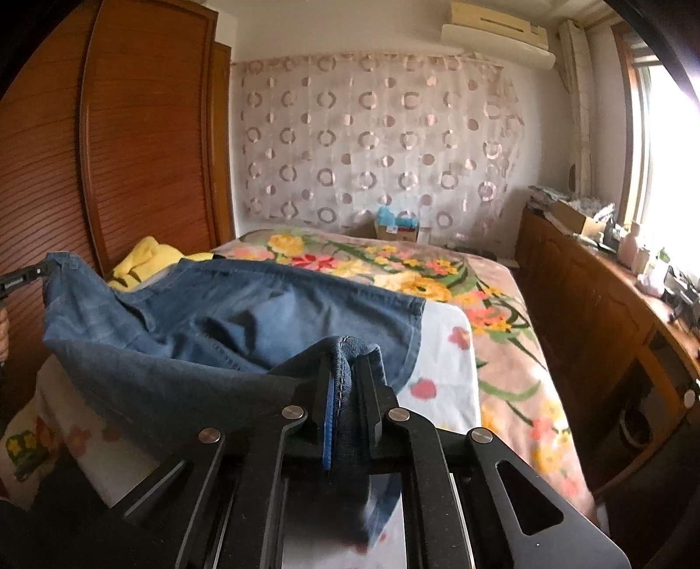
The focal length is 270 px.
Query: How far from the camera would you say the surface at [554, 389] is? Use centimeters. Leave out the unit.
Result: 57.8
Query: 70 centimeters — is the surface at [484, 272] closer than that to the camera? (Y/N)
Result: N
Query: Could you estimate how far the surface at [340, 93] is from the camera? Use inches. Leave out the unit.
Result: 63.9
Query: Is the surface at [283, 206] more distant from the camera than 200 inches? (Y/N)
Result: N
